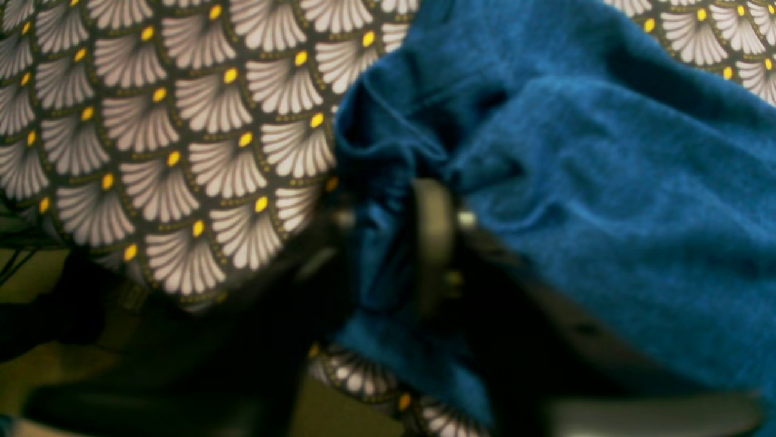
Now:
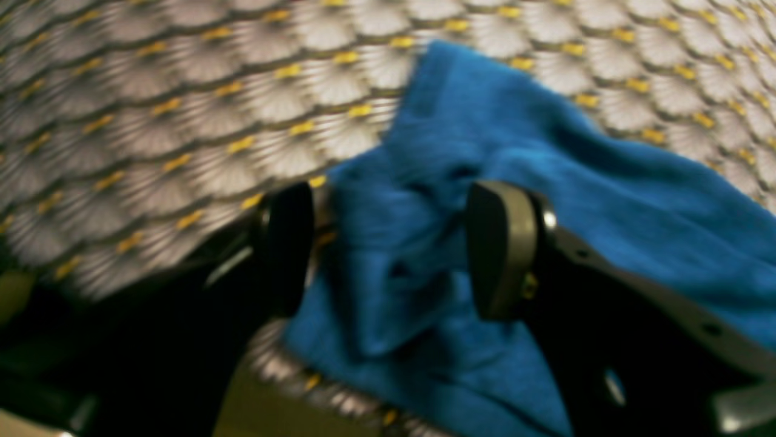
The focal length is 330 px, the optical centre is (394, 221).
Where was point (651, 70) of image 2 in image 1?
out of view
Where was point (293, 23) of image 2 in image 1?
out of view
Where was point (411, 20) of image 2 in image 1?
out of view
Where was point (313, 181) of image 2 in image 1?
[308, 118]
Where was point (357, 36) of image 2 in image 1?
out of view
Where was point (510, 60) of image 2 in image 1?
out of view
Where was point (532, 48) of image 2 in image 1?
out of view
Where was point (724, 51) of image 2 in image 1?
out of view
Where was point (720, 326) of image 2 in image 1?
on the gripper
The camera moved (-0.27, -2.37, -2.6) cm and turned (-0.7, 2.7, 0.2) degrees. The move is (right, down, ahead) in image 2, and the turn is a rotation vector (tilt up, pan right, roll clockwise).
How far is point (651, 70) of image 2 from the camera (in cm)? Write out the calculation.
In image 1: out of view, so can't triangulate
Depth: about 17.3 cm
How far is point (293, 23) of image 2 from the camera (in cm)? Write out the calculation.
In image 1: out of view, so can't triangulate
Depth: about 16.1 cm
